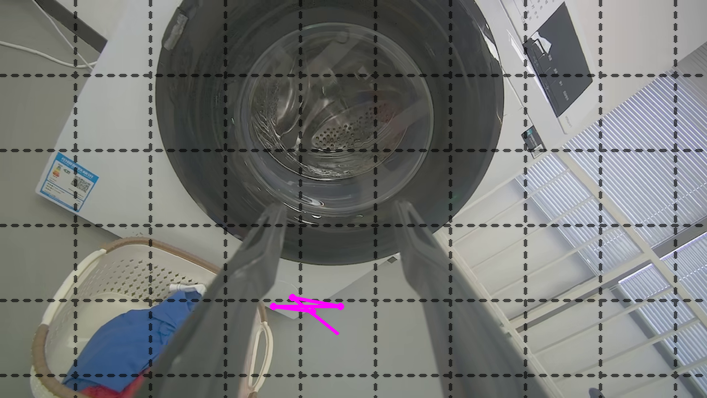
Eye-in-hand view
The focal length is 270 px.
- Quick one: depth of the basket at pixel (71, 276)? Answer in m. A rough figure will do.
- approx. 0.32m
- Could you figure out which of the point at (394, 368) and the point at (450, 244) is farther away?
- the point at (450, 244)
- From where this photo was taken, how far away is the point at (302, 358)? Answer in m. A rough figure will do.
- approx. 0.71m
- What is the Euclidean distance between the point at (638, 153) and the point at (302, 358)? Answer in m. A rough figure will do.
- approx. 2.04m
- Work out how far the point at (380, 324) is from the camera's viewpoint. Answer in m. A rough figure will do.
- approx. 1.08m
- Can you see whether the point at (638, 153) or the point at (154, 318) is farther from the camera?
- the point at (638, 153)
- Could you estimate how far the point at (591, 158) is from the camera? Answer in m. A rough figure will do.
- approx. 1.58m
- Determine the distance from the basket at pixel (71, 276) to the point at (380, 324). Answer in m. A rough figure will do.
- approx. 0.98m
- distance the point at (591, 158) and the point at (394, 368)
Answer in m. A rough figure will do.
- approx. 1.66m
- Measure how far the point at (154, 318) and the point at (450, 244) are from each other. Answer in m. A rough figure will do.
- approx. 1.97m
